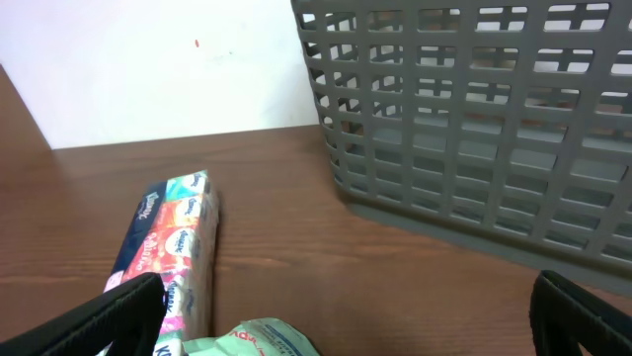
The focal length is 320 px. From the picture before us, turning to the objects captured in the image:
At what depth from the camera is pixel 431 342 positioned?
24.8 centimetres

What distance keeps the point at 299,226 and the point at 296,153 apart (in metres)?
0.185

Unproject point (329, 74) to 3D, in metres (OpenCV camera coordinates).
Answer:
(0.010, -0.090, 0.278)

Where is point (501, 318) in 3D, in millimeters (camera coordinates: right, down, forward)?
(149, 114, 258)

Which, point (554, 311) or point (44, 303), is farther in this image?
point (44, 303)

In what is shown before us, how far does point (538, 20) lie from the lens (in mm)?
173

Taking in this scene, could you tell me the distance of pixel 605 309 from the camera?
66 millimetres

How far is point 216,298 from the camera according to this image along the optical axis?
0.302 meters

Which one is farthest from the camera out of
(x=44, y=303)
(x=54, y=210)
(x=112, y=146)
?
(x=112, y=146)

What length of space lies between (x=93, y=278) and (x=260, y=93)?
39.2 centimetres

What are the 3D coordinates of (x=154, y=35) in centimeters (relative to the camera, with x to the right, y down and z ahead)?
(-27.8, -24.4, 54.1)

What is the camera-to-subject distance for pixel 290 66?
57.0cm

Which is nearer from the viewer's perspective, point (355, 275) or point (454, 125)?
point (454, 125)

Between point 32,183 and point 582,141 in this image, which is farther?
point 32,183

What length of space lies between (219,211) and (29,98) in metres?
0.495

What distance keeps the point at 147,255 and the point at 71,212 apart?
0.271 meters

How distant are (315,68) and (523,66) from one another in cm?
15.9

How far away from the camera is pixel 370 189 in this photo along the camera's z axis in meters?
0.339

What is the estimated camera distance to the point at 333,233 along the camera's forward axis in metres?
0.361

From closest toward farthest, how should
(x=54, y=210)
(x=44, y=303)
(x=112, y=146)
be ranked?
(x=44, y=303) → (x=54, y=210) → (x=112, y=146)

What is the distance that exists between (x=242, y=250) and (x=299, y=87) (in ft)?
1.134

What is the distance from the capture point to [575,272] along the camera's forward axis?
0.271 m

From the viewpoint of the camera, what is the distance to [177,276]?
0.252 metres
